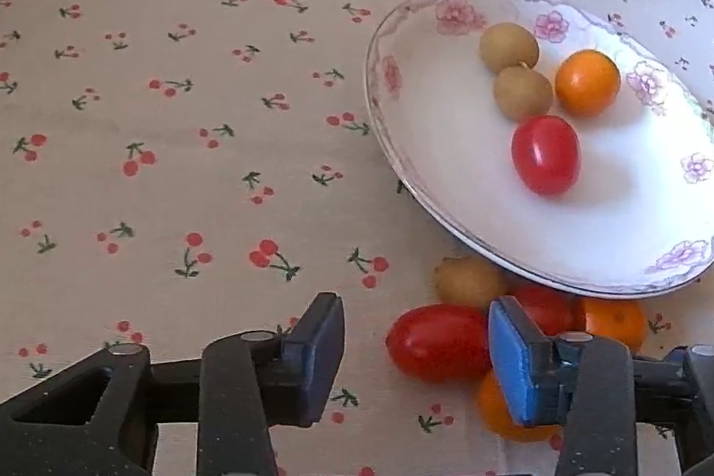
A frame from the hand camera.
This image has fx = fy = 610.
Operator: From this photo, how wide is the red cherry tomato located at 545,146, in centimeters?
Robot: 2.9
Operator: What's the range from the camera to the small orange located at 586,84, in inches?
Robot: 11.4
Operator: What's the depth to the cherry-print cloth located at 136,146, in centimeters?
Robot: 22.6
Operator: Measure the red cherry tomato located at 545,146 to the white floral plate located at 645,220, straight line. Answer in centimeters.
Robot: 6.7
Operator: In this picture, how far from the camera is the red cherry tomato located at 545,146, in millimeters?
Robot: 252
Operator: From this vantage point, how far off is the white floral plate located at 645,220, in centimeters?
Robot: 27.3
